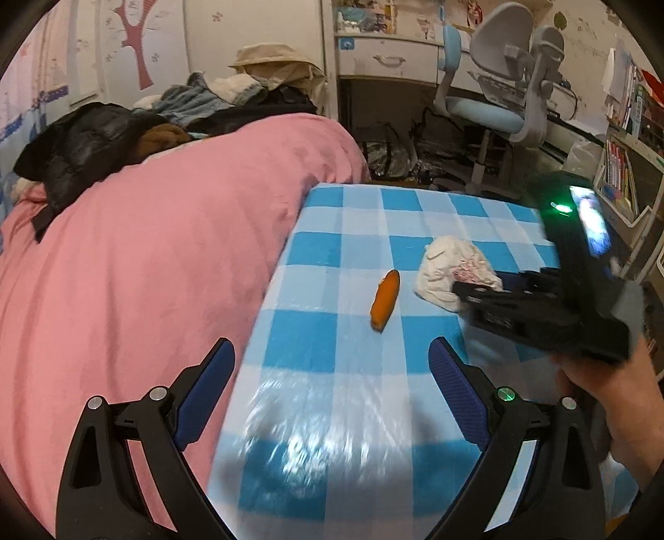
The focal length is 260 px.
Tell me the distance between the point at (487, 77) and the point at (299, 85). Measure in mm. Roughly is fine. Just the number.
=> 656
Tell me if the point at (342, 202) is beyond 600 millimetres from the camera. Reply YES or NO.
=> NO
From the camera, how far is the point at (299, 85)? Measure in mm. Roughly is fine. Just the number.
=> 756
